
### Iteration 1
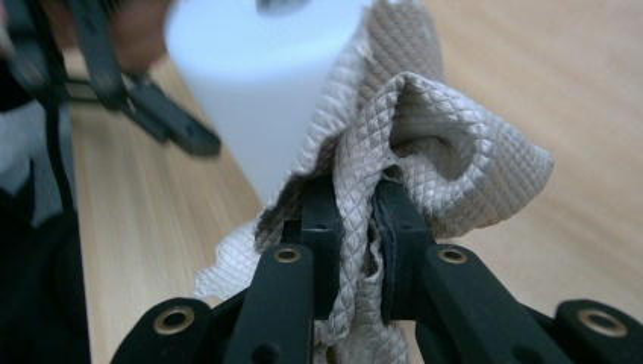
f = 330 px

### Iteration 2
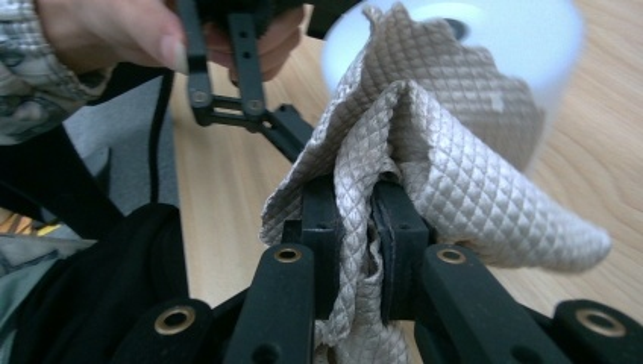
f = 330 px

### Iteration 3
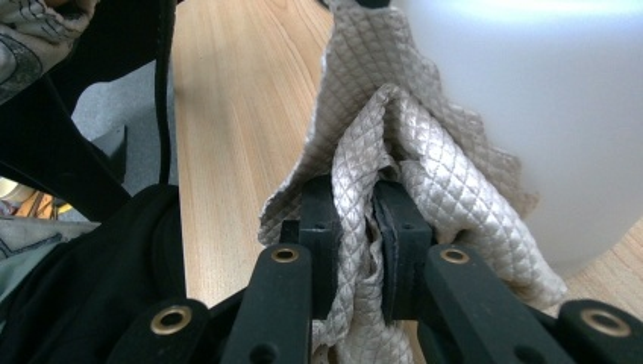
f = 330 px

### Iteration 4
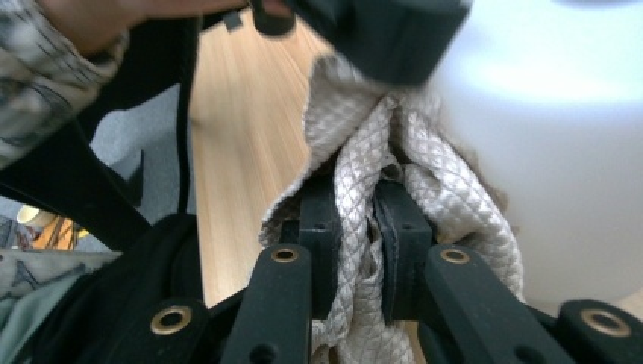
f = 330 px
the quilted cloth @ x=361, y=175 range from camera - 8.6cm
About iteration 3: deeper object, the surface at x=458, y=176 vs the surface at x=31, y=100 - the surface at x=31, y=100
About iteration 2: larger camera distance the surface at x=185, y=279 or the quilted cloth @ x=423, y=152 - the surface at x=185, y=279
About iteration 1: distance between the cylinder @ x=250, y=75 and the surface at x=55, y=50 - 9.4cm
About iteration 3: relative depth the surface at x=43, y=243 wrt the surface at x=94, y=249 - 5.9cm
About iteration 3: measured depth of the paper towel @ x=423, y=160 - 8.4cm
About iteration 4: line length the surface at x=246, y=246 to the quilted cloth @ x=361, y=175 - 14.3cm
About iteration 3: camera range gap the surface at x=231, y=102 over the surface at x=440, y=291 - 20.4cm
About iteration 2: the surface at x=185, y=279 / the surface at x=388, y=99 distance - 25.4cm
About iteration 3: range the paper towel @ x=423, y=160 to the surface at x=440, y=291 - 3.5cm
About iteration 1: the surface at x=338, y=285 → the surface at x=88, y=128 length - 30.9cm
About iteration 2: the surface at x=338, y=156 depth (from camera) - 9.3cm
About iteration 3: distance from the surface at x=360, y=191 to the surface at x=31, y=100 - 36.8cm
